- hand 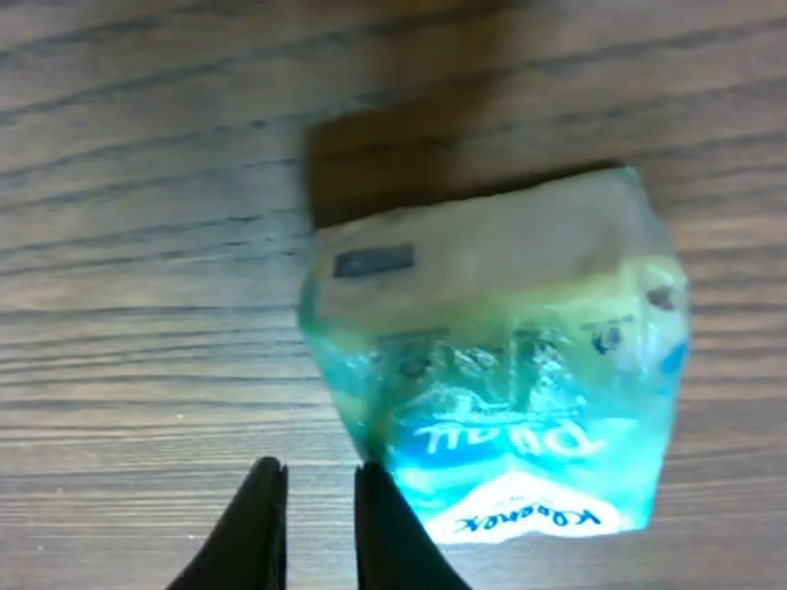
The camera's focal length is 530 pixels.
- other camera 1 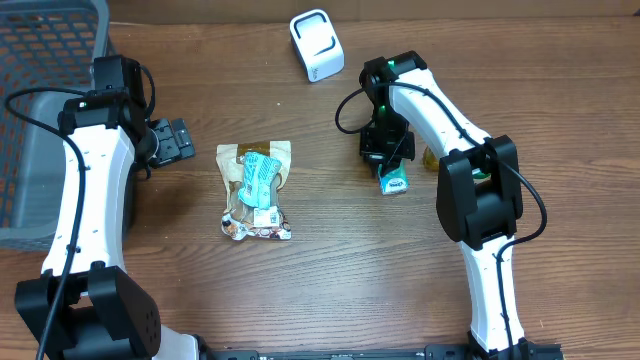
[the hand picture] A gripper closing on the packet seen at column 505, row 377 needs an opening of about 4.9 centimetres.
